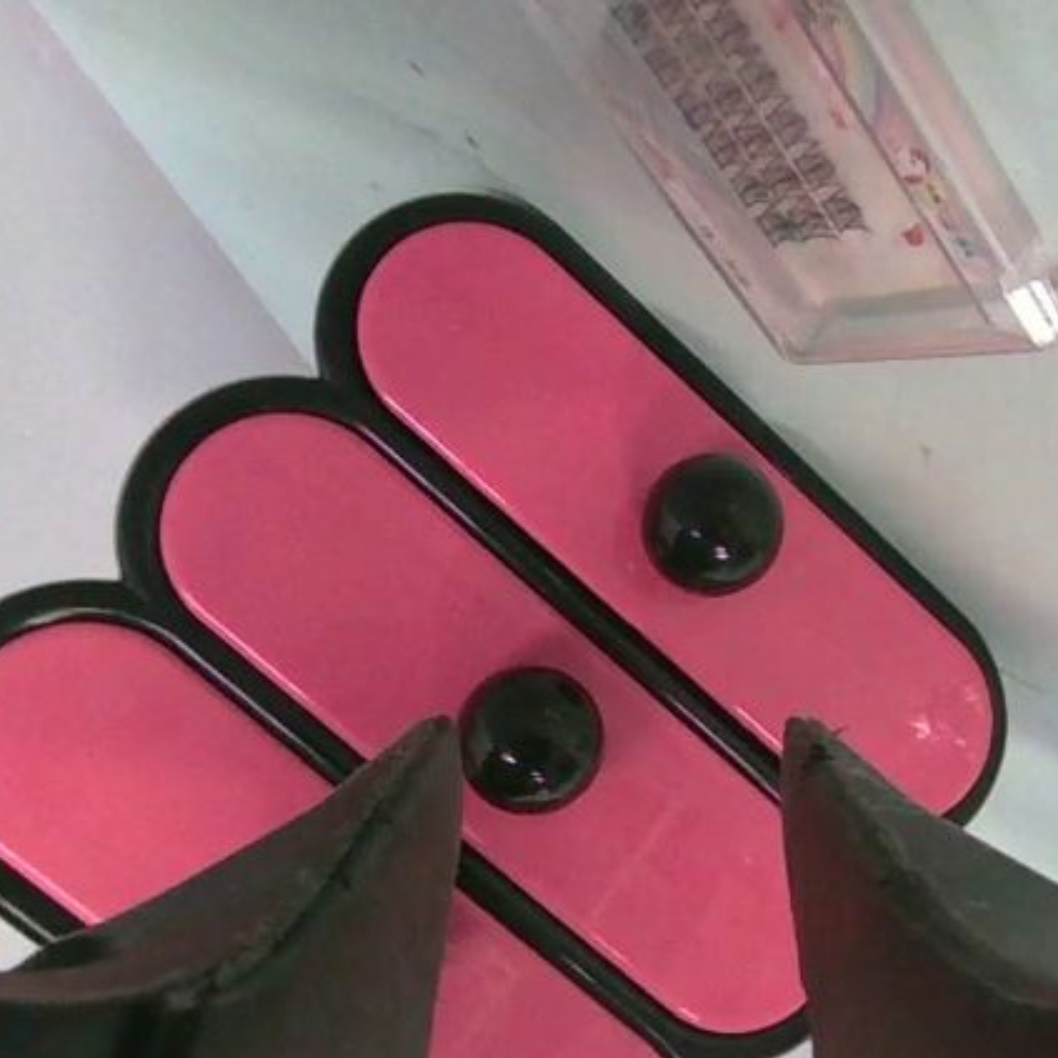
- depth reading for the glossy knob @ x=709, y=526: 221 millimeters
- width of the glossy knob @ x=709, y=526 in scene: 29 millimeters
